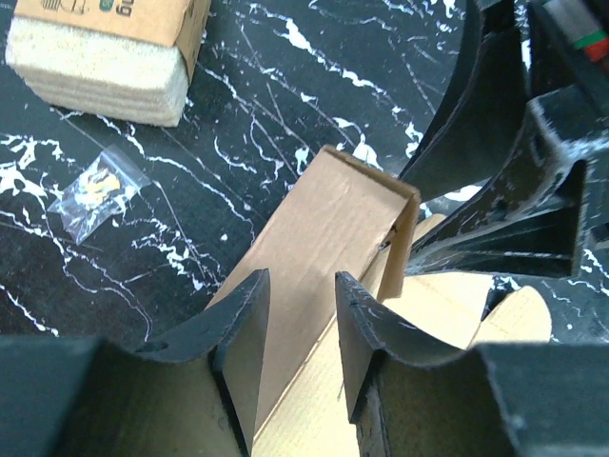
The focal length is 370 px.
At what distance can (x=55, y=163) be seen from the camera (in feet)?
0.847

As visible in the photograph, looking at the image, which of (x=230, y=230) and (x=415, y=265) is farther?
(x=230, y=230)

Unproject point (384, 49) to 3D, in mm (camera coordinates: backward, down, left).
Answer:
(-299, -148, -64)

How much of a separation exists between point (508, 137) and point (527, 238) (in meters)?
0.051

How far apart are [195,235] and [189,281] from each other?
3.2 cm

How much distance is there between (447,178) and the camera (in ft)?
0.659

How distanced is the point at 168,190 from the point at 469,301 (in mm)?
229

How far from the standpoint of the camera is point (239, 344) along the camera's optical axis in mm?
96

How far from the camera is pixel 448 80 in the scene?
0.300 meters

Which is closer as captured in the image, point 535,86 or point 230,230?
point 535,86

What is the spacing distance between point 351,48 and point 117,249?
23.4 cm

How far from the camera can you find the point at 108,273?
24.9 centimetres

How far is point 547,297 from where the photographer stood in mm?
277

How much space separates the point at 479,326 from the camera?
26.5 cm

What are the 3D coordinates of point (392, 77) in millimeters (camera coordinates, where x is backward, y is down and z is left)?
(-295, -123, -69)

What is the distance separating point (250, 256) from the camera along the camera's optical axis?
6.65 inches

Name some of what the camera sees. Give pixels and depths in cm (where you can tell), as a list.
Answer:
- small clear plastic bag [95, 195]
- raised strip [324, 228]: 17.1 cm

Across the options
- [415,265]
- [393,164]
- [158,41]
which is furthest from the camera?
[393,164]
